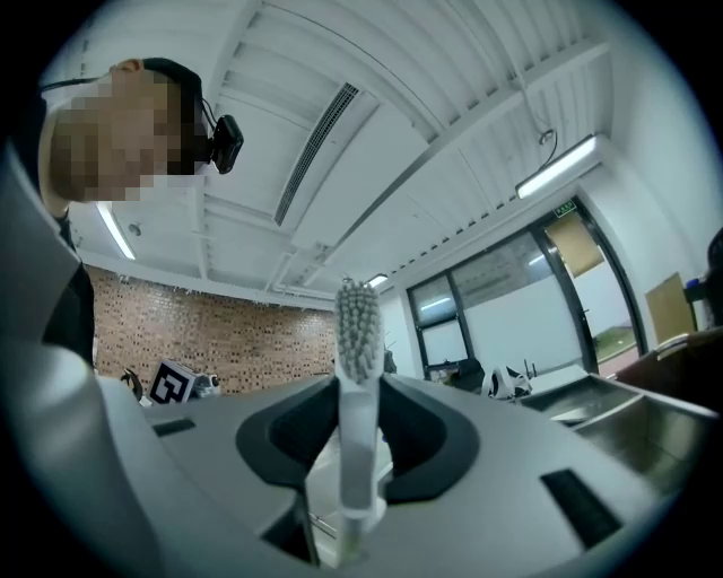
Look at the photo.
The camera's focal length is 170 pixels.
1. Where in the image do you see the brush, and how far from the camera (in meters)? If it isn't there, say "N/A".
(359, 373), 0.1 m
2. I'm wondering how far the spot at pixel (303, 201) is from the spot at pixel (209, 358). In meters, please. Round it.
3.2 m.
